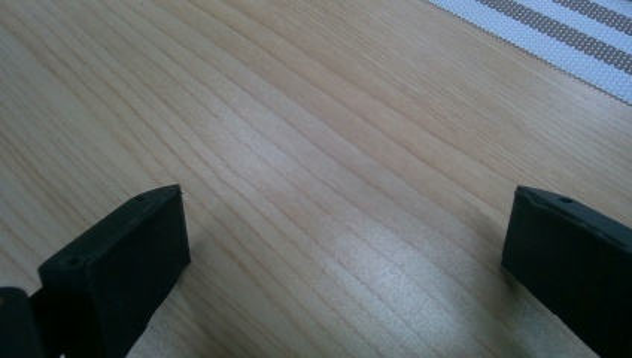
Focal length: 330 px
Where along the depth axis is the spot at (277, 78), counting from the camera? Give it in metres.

0.128 m

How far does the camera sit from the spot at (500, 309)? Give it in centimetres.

9.1 cm

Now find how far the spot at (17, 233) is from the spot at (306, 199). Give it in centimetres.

9.0 cm

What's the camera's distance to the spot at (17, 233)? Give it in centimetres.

9.9 cm

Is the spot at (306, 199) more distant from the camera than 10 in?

Nope

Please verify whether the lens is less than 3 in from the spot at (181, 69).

Nope

